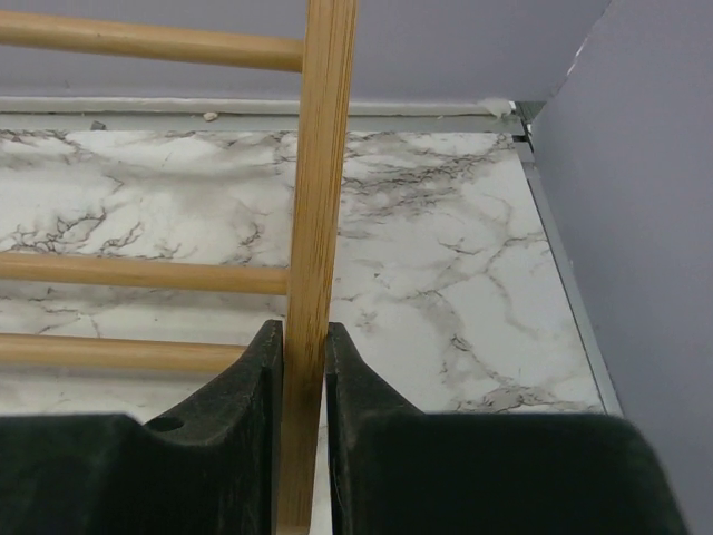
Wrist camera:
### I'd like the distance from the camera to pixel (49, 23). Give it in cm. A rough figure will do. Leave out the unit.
19

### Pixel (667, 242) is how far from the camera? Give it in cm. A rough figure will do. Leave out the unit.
32

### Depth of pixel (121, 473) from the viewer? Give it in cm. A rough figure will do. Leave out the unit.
3

